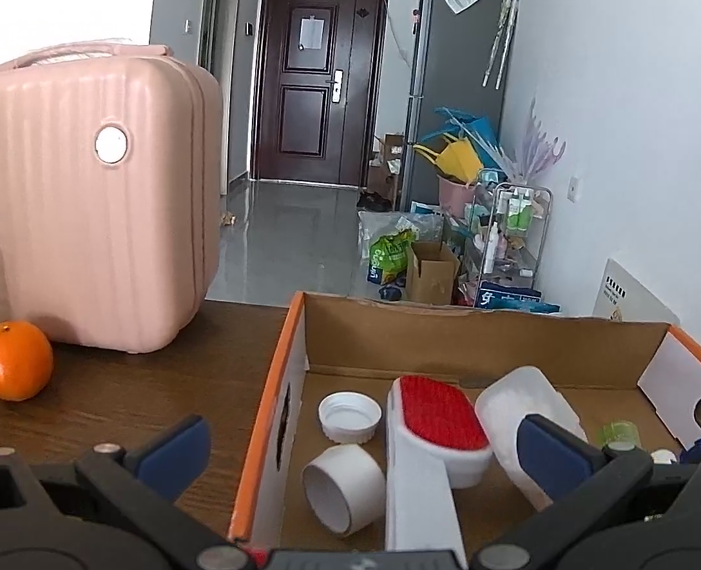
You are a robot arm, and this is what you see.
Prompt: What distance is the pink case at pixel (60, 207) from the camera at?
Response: 30.4 cm, roughly.

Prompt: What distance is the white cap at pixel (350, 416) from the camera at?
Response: 31.1 cm, roughly.

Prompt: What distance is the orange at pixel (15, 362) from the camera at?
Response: 27.8 cm, roughly.

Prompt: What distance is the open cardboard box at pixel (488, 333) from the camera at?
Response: 36.0 cm, roughly.

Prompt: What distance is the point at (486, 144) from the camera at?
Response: 209.5 cm, roughly.

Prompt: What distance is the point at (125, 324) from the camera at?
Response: 34.4 cm, roughly.

